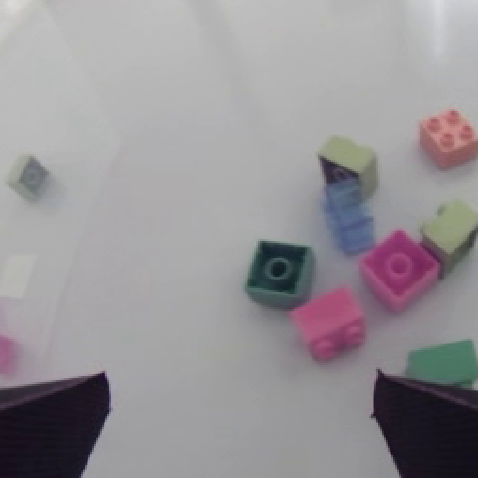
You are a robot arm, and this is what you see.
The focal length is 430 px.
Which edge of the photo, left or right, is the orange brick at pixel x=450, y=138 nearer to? Right
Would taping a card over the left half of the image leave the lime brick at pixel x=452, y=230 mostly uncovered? Yes
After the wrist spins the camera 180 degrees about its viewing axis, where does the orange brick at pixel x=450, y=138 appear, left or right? Left
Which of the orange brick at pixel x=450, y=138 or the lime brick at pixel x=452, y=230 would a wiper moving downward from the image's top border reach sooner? The orange brick
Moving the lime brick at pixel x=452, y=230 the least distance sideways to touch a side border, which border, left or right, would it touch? Right
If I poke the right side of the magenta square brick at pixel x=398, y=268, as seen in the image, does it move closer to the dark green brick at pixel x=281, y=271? Yes
